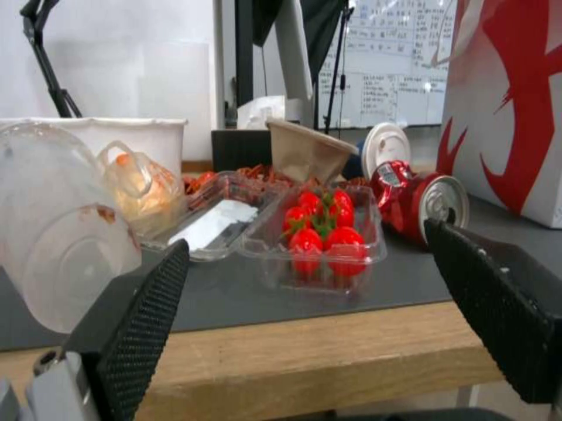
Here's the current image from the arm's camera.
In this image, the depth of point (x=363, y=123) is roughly 2564 mm.
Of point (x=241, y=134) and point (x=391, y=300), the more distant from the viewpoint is point (x=241, y=134).
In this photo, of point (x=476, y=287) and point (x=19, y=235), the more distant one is point (x=19, y=235).
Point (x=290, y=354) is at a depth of 146 mm.
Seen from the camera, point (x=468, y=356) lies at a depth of 151 mm.
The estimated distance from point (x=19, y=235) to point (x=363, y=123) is 2653 mm.
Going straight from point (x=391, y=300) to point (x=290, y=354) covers 81 mm.
